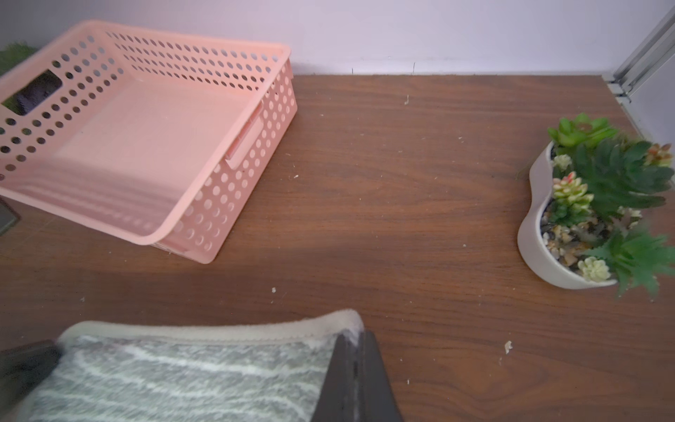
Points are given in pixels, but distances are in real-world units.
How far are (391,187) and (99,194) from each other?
15.42 inches

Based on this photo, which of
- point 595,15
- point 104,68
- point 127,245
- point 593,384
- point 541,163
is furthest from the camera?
point 104,68

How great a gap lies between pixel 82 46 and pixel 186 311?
41.5 centimetres

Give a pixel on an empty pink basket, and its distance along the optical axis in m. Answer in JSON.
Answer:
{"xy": [282, 51], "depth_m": 0.303}

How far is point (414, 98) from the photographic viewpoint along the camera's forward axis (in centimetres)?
37.2

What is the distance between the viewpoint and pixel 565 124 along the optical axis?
24.0 centimetres

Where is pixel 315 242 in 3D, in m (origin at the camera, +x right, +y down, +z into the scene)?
(-0.032, 0.032, 0.269)

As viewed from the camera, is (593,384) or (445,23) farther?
(445,23)

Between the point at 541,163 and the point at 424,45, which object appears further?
the point at 424,45

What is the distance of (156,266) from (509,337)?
0.373 metres

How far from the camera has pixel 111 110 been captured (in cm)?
39.4

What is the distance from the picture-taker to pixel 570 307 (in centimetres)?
21.9

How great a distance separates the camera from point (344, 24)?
0.357 meters

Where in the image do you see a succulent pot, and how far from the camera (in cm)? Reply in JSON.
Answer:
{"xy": [540, 255], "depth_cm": 21.7}

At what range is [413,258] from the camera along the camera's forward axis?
0.826 feet

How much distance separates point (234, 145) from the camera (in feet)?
0.778

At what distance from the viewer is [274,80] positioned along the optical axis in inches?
10.86

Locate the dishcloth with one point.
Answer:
(183,377)

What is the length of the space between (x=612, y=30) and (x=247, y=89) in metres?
0.548

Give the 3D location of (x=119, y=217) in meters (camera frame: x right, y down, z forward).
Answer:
(-0.285, 0.007, 0.298)
